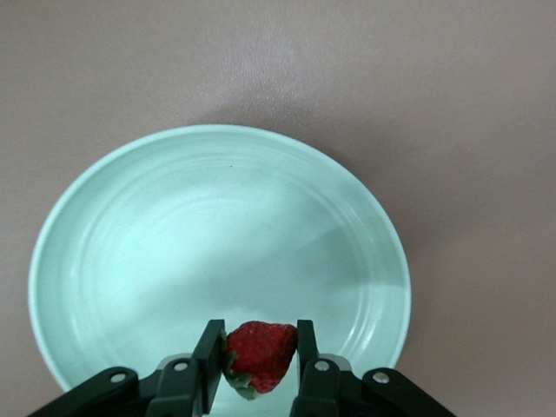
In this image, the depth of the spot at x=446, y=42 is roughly 17.3cm.
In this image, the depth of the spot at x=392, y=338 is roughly 18.8cm.
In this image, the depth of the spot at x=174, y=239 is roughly 18.7cm.
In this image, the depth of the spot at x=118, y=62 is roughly 17.0cm.
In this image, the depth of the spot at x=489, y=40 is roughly 17.4cm.
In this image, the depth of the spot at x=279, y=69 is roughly 17.4cm.
